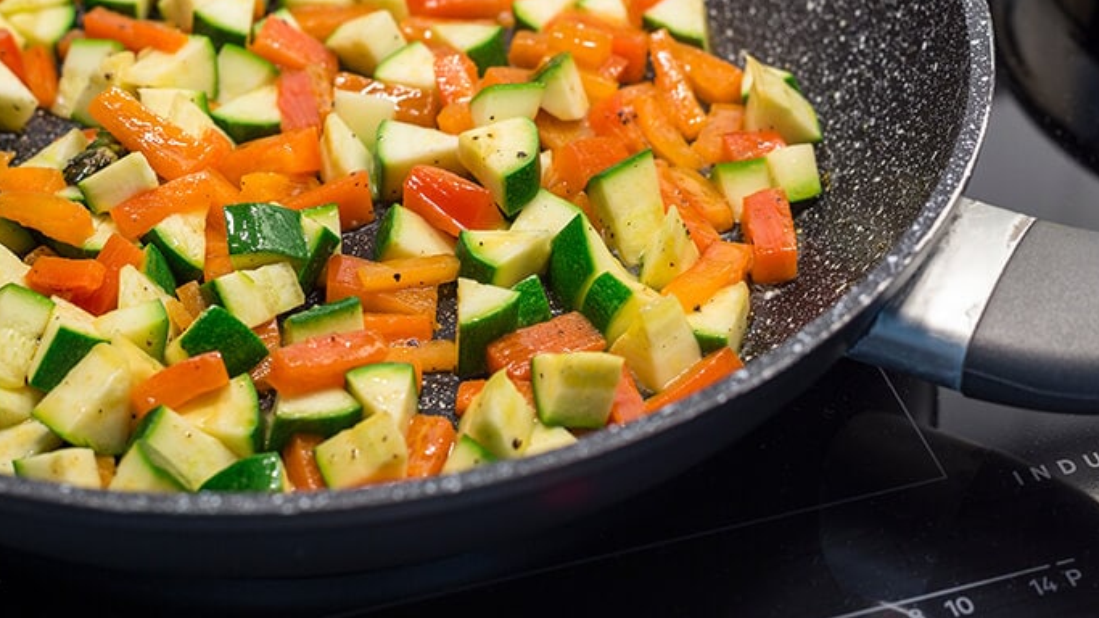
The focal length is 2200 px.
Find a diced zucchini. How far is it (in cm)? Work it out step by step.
Pixel: (628, 205)
Opposite edges: (626, 158), (633, 266)
Apparent span = sqrt((633 - 626)^2 + (266 - 158)^2) = 108 px
Real span ≈ 2.3 cm
Distance = focal length * real span / apparent span = 2200 * 2.3 / 108 = 46.9 cm
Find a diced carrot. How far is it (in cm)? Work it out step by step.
Pixel: (155, 135)
Opposite edges: (90, 102), (213, 164)
Apparent span = sqrt((213 - 90)^2 + (164 - 102)^2) = 138 px
Real span ≈ 3.0 cm
Distance = focal length * real span / apparent span = 2200 * 3.0 / 138 = 47.8 cm
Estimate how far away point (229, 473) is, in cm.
40.3
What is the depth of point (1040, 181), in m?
0.484
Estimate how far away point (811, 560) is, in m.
0.409
